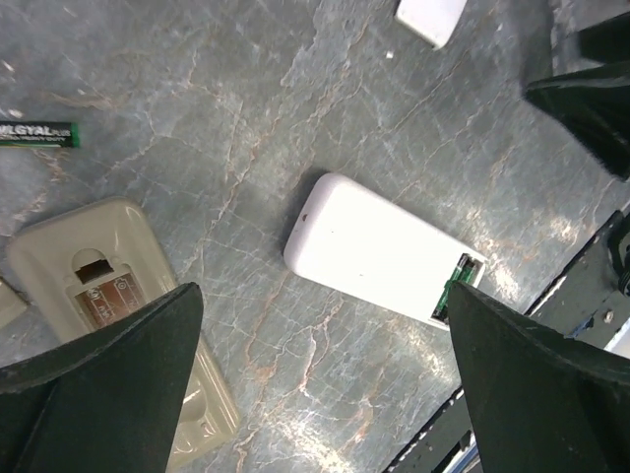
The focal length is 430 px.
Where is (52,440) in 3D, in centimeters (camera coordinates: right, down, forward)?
(-4.2, 3.3, 6.9)

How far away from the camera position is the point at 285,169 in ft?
0.684

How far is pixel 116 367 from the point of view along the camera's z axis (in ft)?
0.294

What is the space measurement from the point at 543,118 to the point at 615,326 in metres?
0.231

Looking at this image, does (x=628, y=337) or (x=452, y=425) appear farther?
(x=628, y=337)

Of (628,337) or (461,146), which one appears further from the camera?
(628,337)

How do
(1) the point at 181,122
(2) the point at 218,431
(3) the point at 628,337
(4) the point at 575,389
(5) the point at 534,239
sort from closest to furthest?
(4) the point at 575,389, (1) the point at 181,122, (2) the point at 218,431, (5) the point at 534,239, (3) the point at 628,337

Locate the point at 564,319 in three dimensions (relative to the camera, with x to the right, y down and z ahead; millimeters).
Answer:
(210, 70, 348)

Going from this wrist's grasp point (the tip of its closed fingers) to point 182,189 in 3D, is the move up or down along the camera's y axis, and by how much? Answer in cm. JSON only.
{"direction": "up", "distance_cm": 4.0}

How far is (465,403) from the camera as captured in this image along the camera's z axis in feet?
1.048

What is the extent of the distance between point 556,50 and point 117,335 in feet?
0.977

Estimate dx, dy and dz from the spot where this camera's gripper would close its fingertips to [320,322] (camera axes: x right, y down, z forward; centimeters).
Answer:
(0.0, 3.0, 9.2)

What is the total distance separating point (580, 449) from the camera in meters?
0.069

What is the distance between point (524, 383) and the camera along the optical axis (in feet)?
0.291

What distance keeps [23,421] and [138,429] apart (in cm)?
4.1

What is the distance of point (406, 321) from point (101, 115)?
0.202 m

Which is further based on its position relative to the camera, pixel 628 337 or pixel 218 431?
pixel 628 337

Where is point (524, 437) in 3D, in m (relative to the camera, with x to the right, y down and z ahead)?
(0.045, 0.043, 0.089)

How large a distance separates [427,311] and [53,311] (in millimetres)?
191

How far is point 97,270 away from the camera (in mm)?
166

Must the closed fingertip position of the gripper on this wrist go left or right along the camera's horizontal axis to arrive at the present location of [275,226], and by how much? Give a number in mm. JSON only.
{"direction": "left", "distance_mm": 23}

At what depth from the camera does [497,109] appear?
258 millimetres

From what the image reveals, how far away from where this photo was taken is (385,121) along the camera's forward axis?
0.741ft

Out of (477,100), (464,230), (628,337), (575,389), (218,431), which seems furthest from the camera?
(628,337)

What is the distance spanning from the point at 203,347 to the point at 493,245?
0.660ft

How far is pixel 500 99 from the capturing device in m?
0.256

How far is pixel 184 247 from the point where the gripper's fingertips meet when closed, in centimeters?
8.0
